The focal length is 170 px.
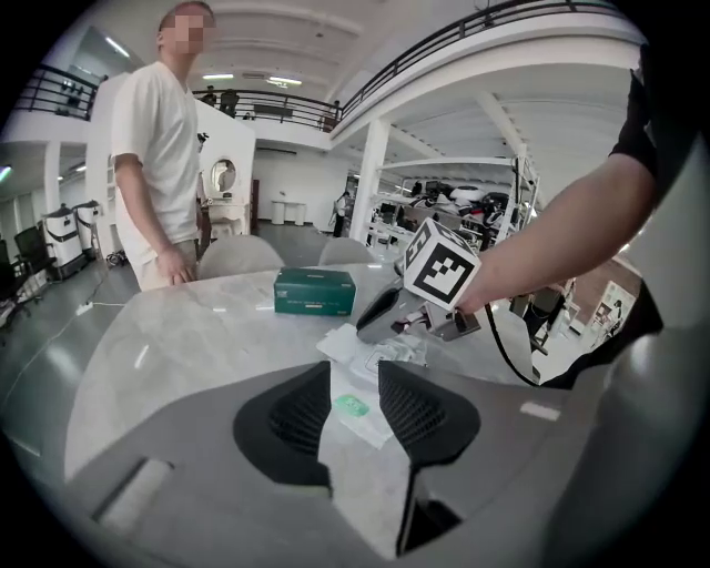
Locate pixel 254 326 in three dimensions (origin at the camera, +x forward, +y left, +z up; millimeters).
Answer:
(289, 191, -89)

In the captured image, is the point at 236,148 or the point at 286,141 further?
the point at 286,141

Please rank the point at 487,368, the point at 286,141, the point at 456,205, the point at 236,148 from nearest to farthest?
the point at 487,368 < the point at 456,205 < the point at 236,148 < the point at 286,141

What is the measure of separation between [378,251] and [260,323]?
289.8 cm

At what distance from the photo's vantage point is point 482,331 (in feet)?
1.337

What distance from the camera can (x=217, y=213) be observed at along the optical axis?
2269 millimetres

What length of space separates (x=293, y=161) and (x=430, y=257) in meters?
6.172

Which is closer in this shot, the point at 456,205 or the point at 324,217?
the point at 456,205

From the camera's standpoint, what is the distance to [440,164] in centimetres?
140.2

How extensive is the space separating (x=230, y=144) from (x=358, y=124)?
2.371 m

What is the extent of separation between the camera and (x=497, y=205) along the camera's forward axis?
0.981 meters

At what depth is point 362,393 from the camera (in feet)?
0.593

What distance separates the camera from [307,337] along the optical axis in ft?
0.976

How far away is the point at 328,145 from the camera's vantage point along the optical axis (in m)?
3.892

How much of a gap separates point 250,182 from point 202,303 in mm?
3324

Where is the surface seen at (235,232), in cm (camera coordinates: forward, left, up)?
(271.9, 223.1, 90.8)

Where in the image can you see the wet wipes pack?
(376, 356)

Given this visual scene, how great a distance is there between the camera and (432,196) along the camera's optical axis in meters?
1.415
